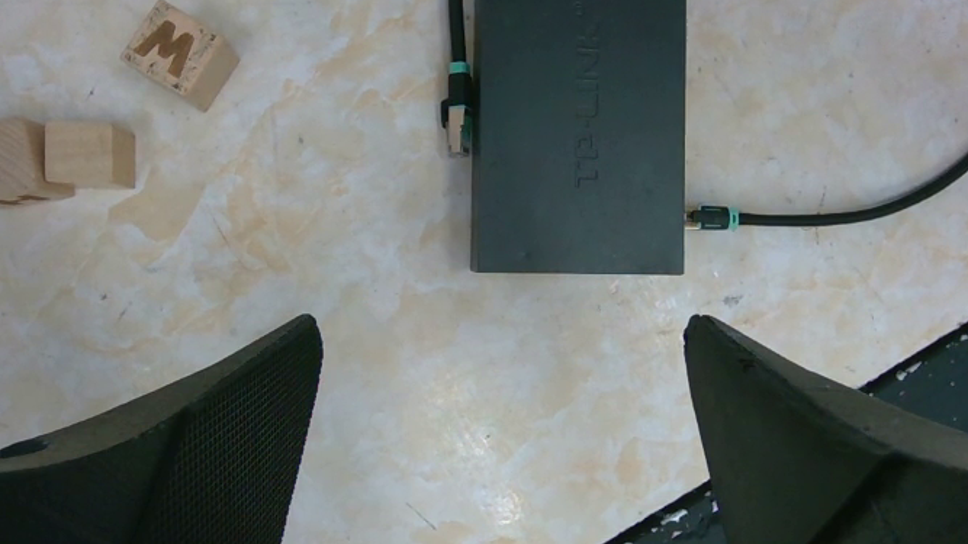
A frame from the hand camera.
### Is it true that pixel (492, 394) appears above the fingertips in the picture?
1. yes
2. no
2

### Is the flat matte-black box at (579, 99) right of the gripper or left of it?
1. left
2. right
2

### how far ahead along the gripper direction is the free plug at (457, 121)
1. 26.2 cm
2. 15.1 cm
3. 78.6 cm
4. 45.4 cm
2

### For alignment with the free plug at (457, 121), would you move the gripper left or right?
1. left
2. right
1

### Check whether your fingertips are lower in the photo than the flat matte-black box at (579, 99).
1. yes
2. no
1

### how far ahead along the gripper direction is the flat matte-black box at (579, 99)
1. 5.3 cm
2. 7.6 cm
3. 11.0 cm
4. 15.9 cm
4

